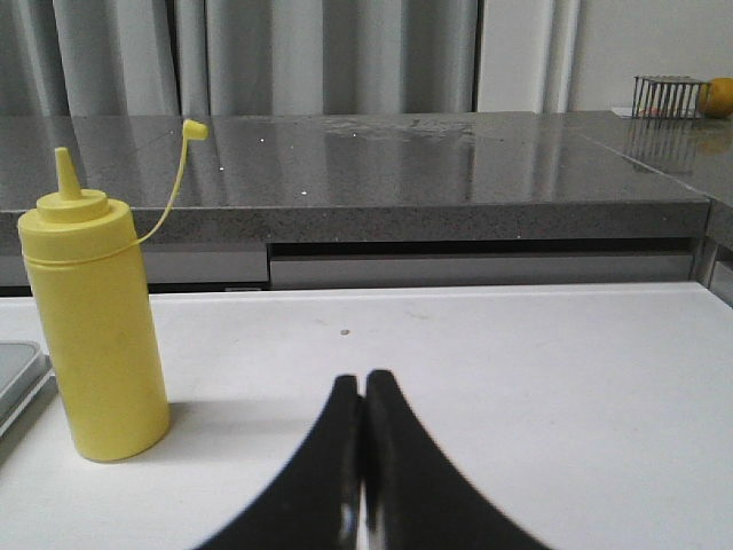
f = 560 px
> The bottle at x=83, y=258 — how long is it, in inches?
It comes to about 7.8 inches.
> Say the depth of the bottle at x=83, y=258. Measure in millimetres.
314 millimetres or so.
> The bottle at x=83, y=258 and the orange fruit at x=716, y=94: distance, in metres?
Straight line: 1.075 metres.
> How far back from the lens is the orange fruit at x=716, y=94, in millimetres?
999 millimetres.
